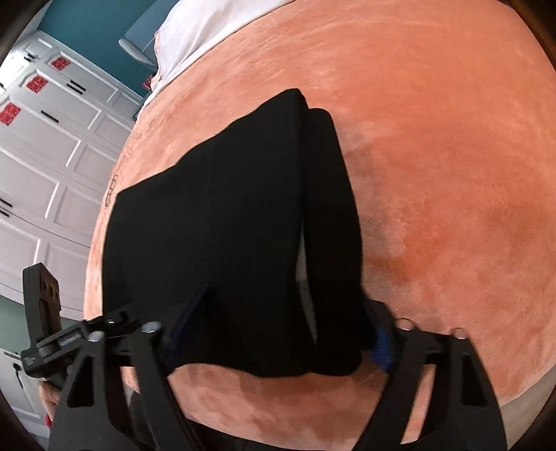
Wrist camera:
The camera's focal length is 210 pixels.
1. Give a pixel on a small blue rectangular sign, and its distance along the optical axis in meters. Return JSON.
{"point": null, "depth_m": null}
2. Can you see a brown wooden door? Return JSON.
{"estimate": false}
3. Find the bed cover. Give the pixel, then the depth in meters. Return JSON.
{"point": [451, 156], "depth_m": 0.098}
4. What is the distance between the camera and the spot at (260, 208)? Measure in meters. Return JSON.
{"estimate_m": 0.112}
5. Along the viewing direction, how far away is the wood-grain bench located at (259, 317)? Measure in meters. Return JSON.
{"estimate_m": null}
